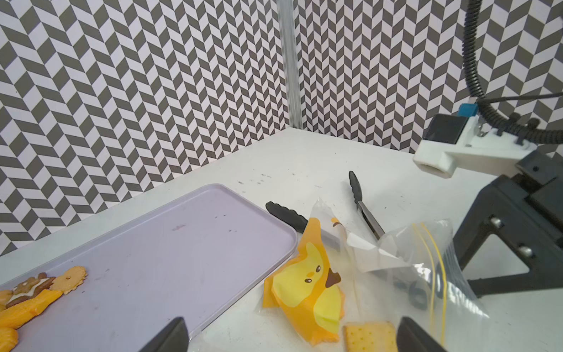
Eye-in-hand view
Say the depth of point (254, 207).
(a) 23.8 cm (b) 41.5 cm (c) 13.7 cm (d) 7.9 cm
b
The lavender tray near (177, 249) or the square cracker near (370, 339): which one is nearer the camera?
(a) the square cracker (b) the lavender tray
a
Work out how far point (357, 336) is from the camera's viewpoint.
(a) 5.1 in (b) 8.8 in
b
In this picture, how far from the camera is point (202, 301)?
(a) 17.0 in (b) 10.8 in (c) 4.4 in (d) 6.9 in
b
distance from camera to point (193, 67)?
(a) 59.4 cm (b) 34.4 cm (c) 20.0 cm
a
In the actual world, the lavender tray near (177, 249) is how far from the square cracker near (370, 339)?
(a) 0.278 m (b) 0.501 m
a
